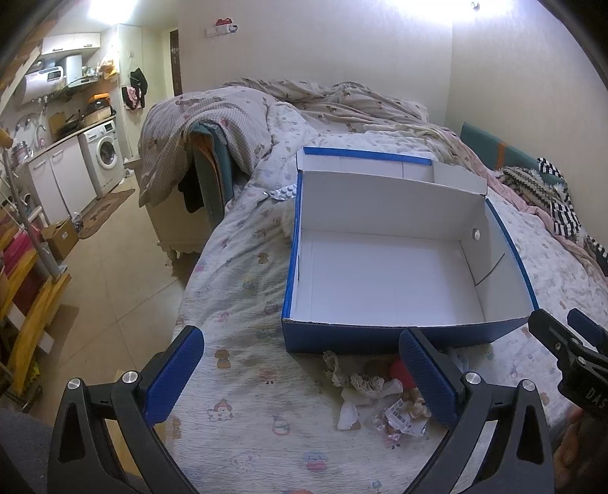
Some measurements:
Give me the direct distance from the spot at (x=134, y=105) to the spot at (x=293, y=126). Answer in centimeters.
268.8 cm
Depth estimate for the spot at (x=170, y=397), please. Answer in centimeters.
6.8 cm
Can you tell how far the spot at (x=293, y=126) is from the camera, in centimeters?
89.8 cm
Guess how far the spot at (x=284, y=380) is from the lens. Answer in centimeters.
25.4 cm
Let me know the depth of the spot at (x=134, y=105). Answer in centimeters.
190.7 cm
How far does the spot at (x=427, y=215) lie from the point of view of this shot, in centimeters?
36.1 cm
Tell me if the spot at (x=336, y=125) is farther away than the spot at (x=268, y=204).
yes
